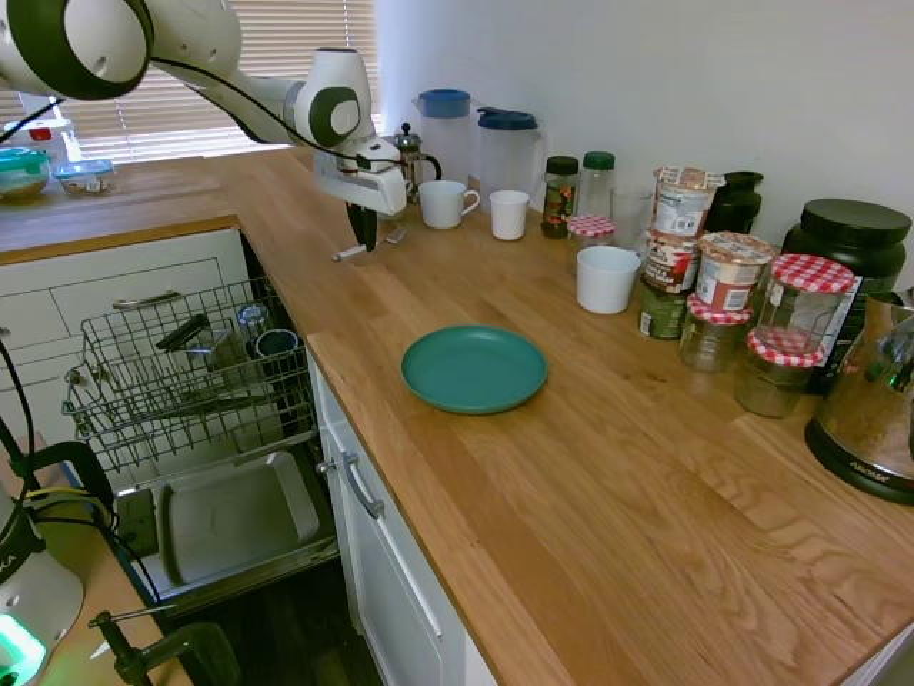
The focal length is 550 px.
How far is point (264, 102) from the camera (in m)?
0.81
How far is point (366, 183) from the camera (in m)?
0.95
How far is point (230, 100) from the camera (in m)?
0.78
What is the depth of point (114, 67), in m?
0.45
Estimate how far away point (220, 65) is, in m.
0.61
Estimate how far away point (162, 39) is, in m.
0.55
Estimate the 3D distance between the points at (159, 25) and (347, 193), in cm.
46.6
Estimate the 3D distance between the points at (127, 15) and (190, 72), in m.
0.16
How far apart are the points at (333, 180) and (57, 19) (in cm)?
59.4
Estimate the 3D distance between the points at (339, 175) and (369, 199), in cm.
7.8
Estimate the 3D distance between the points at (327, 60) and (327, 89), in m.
0.06
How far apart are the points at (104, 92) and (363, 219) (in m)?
0.57
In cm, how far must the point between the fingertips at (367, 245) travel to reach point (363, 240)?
1.4
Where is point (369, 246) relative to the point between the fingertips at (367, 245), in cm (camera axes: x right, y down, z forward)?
0.5, 0.5, -1.4
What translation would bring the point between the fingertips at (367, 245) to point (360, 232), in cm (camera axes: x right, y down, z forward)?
-1.0, -2.0, -2.4
